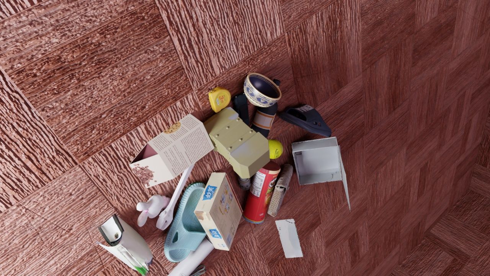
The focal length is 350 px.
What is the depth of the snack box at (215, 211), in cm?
110.4
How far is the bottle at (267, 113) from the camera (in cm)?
108.5
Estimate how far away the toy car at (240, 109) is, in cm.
104.3
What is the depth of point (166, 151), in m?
0.894
